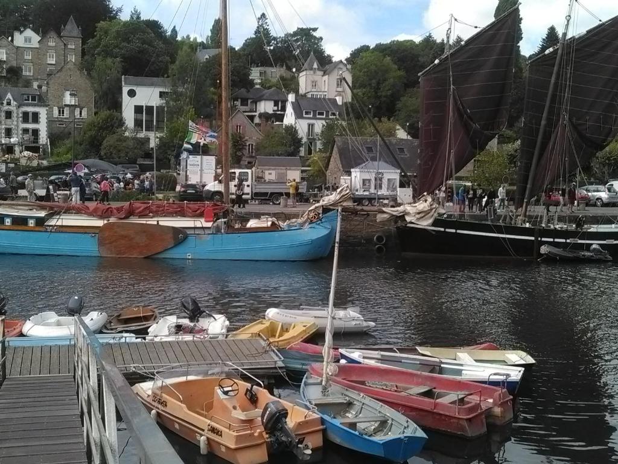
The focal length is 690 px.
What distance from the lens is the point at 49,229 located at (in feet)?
114

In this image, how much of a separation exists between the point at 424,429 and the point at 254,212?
29.2m

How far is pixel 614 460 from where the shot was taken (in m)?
12.2

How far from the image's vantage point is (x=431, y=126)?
3925 centimetres

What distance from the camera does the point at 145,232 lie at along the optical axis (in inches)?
1364

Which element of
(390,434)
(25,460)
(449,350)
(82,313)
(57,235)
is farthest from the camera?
(57,235)

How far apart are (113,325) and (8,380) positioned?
9544 millimetres

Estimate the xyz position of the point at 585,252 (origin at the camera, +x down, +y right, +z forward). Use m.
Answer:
(1.12, 15.29, 37.91)

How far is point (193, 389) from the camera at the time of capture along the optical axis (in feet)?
42.3

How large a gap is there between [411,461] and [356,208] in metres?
30.5

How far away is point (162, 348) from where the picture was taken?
15.6m

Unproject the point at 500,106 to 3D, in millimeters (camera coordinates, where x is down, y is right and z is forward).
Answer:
(-7362, 11175, 40125)

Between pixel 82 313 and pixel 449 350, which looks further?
pixel 82 313

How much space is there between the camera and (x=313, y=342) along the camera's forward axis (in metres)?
19.4

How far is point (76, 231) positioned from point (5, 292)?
9.34 m

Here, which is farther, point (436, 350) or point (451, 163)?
point (451, 163)

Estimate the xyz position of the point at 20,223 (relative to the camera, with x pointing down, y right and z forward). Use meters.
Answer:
(-0.45, -14.78, 35.09)

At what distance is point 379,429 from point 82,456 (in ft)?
22.6

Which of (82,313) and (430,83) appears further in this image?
(430,83)

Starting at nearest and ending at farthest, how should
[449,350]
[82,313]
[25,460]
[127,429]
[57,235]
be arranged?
[127,429] < [25,460] < [449,350] < [82,313] < [57,235]

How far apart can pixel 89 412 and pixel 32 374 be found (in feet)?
21.0

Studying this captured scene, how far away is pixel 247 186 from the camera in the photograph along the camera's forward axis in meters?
49.7

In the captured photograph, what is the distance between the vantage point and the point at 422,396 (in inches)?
531
